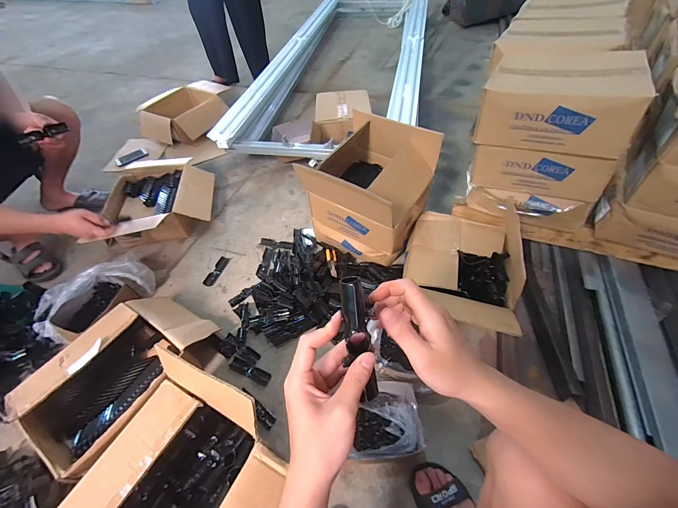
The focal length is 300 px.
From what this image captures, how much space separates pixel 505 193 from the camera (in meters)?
0.871

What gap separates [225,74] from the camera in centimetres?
195.4

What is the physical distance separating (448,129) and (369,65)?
92.9 centimetres

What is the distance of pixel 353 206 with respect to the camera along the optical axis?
847 mm

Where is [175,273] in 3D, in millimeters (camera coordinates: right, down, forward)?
(-590, 72, 1101)

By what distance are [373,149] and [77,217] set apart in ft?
2.965

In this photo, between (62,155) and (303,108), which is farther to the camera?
(303,108)

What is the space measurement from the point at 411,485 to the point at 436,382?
55.0cm

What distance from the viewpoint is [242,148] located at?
1.382m

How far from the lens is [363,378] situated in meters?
0.301

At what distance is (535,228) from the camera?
963 millimetres

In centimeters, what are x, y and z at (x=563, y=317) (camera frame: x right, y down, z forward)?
(65.8, 18.6, 89.4)

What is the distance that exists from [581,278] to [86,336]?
1.414 m

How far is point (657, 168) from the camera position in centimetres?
67.6

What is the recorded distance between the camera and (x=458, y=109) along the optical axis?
1.573 m

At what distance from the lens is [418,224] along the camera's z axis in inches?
40.10

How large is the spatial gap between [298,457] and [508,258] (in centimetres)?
84.7

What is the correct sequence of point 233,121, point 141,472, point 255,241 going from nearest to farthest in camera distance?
point 141,472, point 255,241, point 233,121

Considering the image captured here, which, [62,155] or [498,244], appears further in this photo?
[62,155]

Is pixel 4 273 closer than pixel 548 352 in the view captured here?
No

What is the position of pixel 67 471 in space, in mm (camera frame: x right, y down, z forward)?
(-552, 444, 620)

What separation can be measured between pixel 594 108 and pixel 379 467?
0.916m

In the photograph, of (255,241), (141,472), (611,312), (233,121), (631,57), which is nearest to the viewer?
(141,472)
